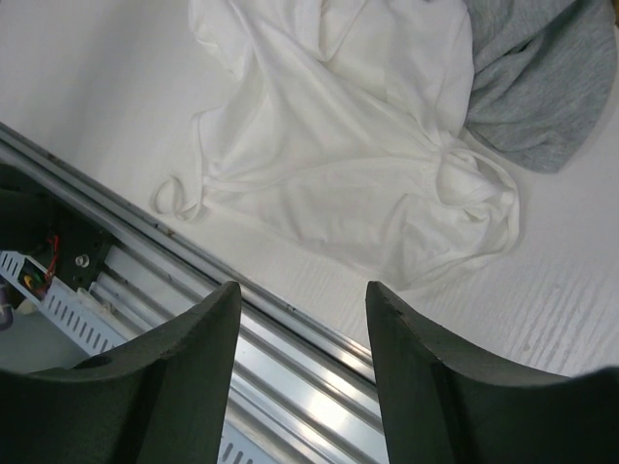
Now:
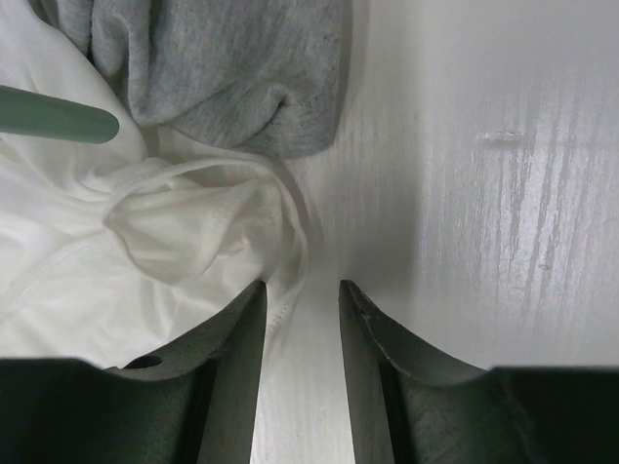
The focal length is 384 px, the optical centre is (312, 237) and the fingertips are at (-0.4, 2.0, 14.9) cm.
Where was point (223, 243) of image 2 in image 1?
[474, 206]
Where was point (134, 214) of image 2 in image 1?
[447, 161]
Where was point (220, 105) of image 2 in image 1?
[510, 129]
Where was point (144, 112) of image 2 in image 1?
[478, 113]
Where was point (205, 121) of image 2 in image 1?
[499, 132]
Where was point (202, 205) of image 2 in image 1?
[477, 178]
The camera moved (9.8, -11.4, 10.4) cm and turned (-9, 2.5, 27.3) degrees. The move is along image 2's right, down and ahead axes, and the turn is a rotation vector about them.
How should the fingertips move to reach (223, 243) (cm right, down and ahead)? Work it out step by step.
Same point in image 1: (474, 206)
Lens distortion: small
With the camera's turn undone = (474, 206) rotated by (9, -2.5, -27.3) degrees = (414, 78)
Parallax in x = 414 - 223 = 191 px
Pixels from centre = 414 - 312 = 102 px
Depth = (focal length * move right - pixels from centre * move ahead) / parallax = (384 * 9.8 - 102 * 10.4) / 191 = (3763.2 - 1060.8) / 191 = 2702.4 / 191 = 14.1 cm
Right of the camera = (x - centre x) * depth / focal length = (223 - 312) * 14.1 / 384 = -3.3 cm
Down from the camera = (y - centre y) * depth / focal length = (243 - 237) * 14.1 / 384 = 0.2 cm
From the fingertips = (right, down, depth) - fingertips = (-3.3, 0.2, 14.1) - (-0.4, 2.0, 14.9) = (-2.9, -1.8, -0.8) cm
Between the fingers? maybe
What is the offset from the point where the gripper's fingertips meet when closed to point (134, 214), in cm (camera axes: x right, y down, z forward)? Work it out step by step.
Same point in image 1: (447, 161)
Lens distortion: small
With the camera's turn undone = (447, 161) rotated by (9, -2.5, -27.3) degrees = (370, 46)
Parallax in x = 370 - 134 = 236 px
Pixels from centre = 370 - 312 = 58 px
Depth = (focal length * move right - pixels from centre * move ahead) / parallax = (384 * 9.8 - 58 * 10.4) / 236 = (3763.2 - 603.2) / 236 = 3160 / 236 = 13.4 cm
Right of the camera = (x - centre x) * depth / focal length = (134 - 312) * 13.4 / 384 = -6.2 cm
Down from the camera = (y - centre y) * depth / focal length = (214 - 237) * 13.4 / 384 = -0.8 cm
From the fingertips = (right, down, depth) - fingertips = (-6.2, -0.8, 13.4) - (-0.4, 2.0, 14.9) = (-5.8, -2.8, -1.5) cm
Between the fingers? no
